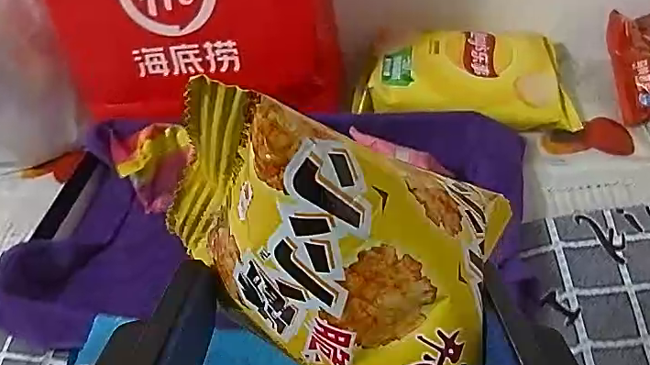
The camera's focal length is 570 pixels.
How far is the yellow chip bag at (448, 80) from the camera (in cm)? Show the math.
True size ≈ 17.4 cm
Edges: (360, 78), (563, 83)
Apparent size = √((563 − 360)² + (83 − 78)²) = 203 px
Depth = focal length × true size ÷ apparent size = 570 × 17.4 ÷ 203 = 48.9 cm
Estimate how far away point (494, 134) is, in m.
0.412
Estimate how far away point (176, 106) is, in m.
0.474
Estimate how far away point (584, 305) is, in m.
0.307
